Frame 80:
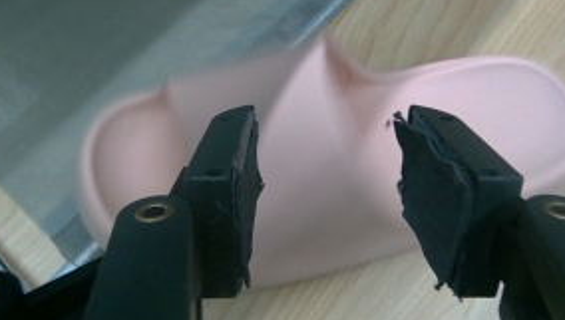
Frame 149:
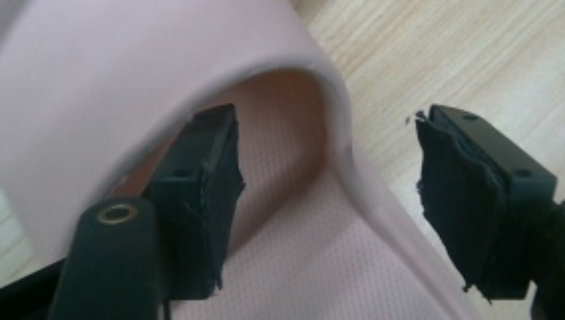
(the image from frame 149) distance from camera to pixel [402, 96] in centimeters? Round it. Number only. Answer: 16
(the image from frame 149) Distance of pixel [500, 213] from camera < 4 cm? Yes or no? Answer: no
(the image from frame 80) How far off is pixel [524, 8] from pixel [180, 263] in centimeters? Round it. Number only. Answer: 29
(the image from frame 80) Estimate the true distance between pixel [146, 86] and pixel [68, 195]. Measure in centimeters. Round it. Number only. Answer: 8
